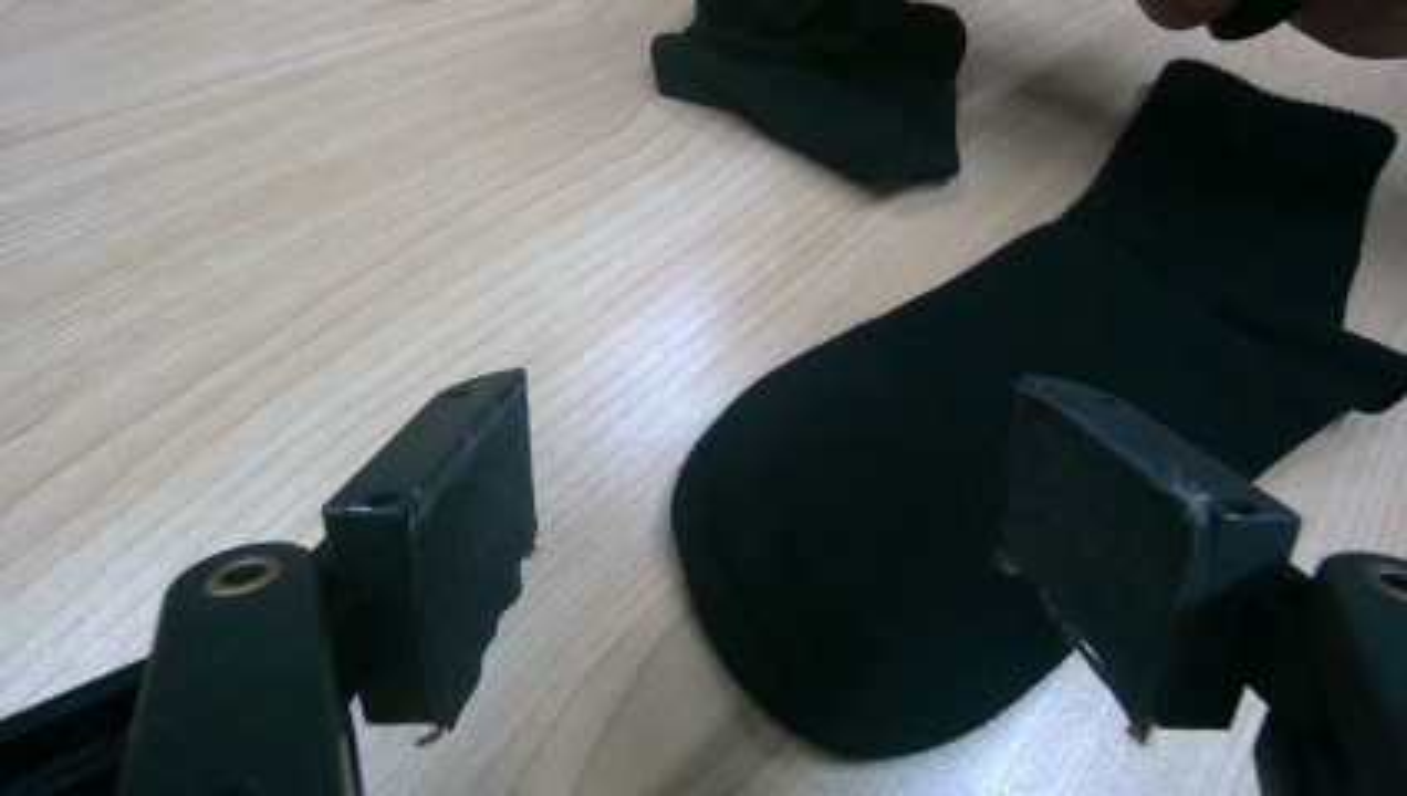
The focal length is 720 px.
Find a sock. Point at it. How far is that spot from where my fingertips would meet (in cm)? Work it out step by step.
Where the fingertips would meet: pixel (765, 446), depth ≈ 11.4 cm
Sock: pixel (834, 71), depth ≈ 21.7 cm
Ahead = object depth − fingertip depth = 21.7 − 11.4 = 10.3 cm
Right of the fingertips ≈ 3.0 cm
Down from the fingertips ≈ -10.6 cm
Straight-line distance = √(ahead² + right² + down²) = √(10.3² + 3.0² + (-10.6)²) = 15.1 cm
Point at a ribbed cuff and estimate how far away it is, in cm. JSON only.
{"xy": [1232, 187], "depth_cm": 21.7}
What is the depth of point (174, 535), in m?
0.135
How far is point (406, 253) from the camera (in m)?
0.179
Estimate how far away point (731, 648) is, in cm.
13.1
